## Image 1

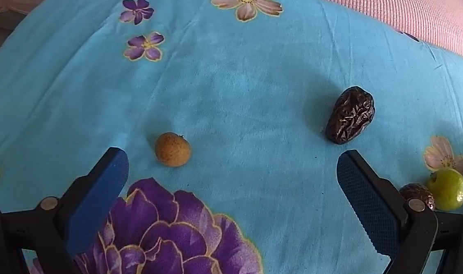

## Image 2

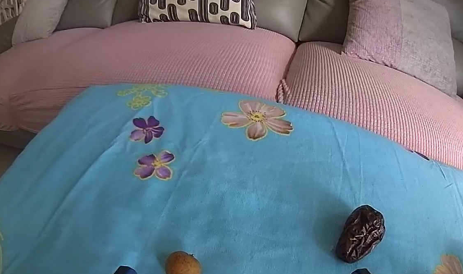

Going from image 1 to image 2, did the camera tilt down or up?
Up.
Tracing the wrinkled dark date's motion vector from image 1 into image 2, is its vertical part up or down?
Down.
